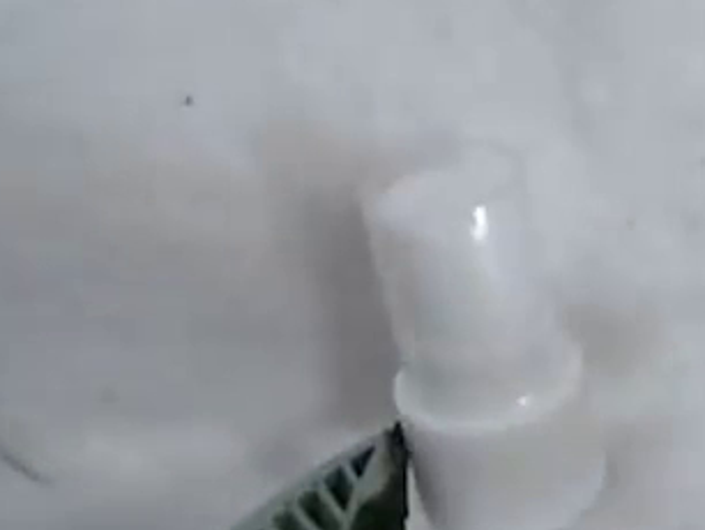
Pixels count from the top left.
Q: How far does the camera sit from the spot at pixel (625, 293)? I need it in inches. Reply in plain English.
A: Measured from the camera, the spot at pixel (625, 293) is 5.4 inches away.
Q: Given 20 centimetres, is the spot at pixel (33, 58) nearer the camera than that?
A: yes
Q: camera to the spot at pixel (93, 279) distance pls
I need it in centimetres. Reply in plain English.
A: Relative to the camera, the spot at pixel (93, 279) sits at a depth of 12.9 centimetres.
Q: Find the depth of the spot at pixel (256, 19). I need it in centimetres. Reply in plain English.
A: Along the camera's viewing axis, the spot at pixel (256, 19) is 11.5 centimetres out.
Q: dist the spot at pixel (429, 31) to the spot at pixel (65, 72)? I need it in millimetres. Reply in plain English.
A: The 3D distance between the spot at pixel (429, 31) and the spot at pixel (65, 72) comes to 39 millimetres.
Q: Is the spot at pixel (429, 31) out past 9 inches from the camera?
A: no
